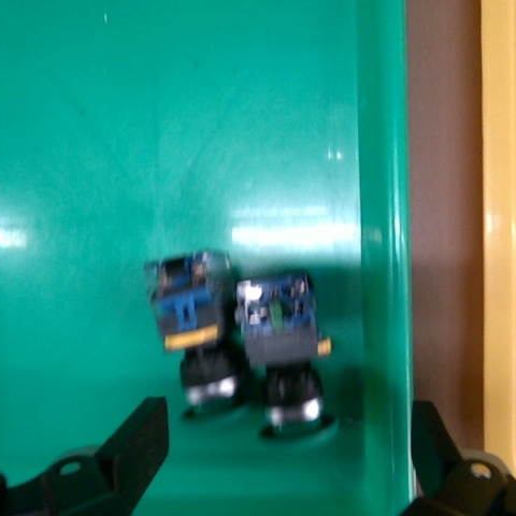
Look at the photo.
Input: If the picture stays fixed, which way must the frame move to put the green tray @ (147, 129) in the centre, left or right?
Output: left
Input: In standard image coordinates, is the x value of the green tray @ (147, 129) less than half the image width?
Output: yes
